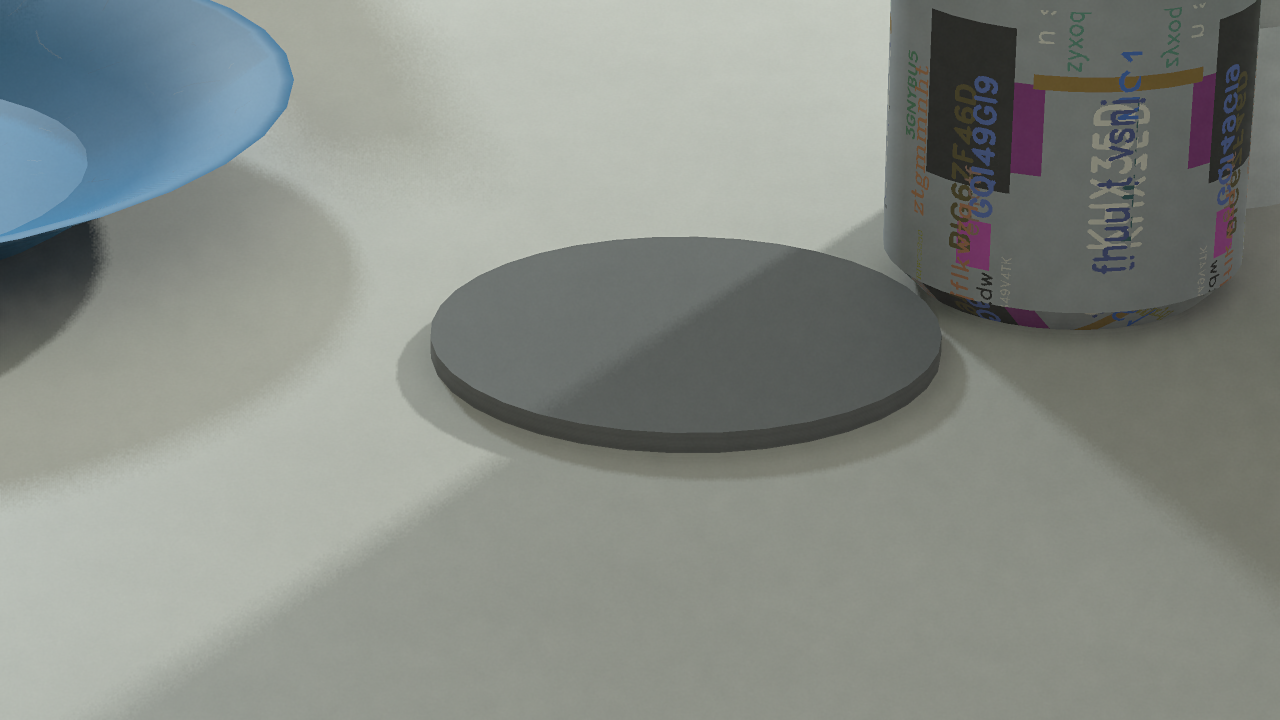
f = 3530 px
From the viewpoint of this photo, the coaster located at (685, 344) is 67.0cm away.
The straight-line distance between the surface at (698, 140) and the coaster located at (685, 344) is 12.7cm.
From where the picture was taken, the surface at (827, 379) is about 65.5cm away.
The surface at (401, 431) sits 64.3cm from the camera.
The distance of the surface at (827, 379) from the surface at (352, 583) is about 11.3cm.
